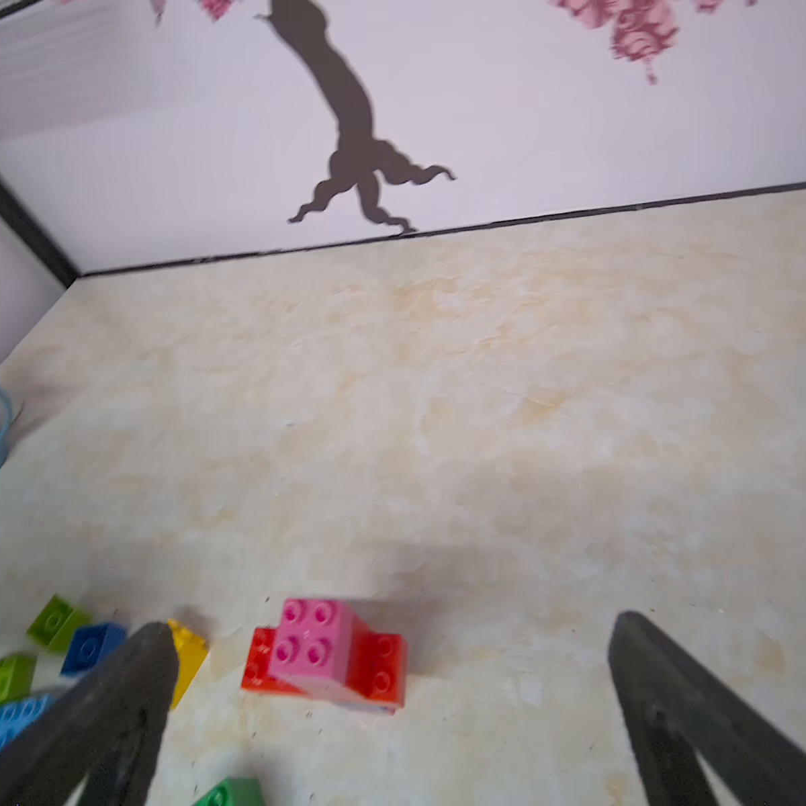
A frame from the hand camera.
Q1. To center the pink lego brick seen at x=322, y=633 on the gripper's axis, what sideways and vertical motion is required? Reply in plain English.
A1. You'd move 3.5 cm to the left and 10.7 cm down.

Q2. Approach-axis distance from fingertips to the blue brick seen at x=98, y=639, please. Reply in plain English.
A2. About 16.9 cm, forward only.

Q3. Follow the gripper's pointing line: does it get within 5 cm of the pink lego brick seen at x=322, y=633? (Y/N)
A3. N

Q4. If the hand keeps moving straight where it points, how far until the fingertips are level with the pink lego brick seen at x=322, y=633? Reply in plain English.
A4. About 8.2 cm.

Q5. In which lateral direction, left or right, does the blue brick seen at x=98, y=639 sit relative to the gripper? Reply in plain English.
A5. The blue brick seen at x=98, y=639? left.

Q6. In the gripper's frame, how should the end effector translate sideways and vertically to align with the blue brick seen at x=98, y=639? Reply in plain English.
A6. The in-plane displacement from the gripper axis to the blue brick seen at x=98, y=639 amounts to 23.2 cm to the left and 23.4 cm down.

